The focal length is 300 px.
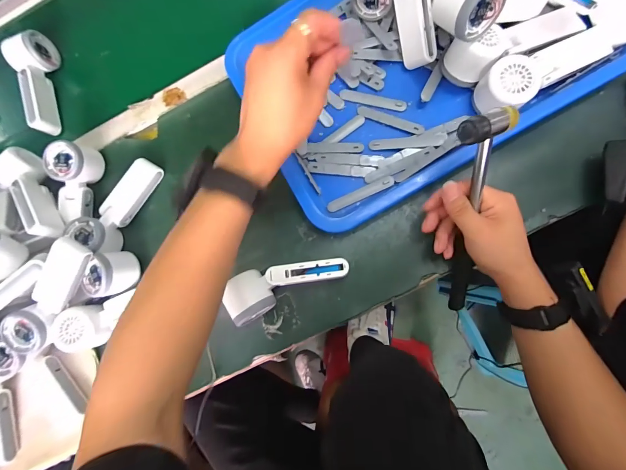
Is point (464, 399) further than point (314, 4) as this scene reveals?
Yes

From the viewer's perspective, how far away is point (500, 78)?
1.152ft

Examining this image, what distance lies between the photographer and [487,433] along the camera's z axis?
3.392 feet

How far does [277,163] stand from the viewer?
274mm

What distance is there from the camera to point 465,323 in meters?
0.976

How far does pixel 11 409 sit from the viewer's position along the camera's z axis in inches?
18.62

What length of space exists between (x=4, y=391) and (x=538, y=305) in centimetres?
74.1

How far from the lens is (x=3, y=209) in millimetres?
475

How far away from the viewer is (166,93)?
495mm

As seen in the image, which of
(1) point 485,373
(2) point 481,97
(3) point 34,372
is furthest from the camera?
(1) point 485,373

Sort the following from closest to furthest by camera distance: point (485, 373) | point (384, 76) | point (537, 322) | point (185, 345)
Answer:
point (185, 345), point (537, 322), point (384, 76), point (485, 373)

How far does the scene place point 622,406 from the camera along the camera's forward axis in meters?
0.302

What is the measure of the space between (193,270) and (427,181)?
299 mm

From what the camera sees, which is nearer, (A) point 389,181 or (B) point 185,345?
(B) point 185,345

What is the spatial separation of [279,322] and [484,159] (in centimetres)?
31.2

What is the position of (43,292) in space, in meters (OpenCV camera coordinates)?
(-0.368, 0.078, 0.417)

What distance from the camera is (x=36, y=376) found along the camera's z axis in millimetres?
493

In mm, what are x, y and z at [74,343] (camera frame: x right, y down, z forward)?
(-324, 147, 413)

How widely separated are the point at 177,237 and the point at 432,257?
30.2 cm

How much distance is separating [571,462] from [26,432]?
758 millimetres

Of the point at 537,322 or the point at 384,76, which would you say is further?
the point at 384,76

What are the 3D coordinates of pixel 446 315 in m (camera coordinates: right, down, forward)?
(0.476, 0.287, 1.081)

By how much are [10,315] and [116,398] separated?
1.097 ft
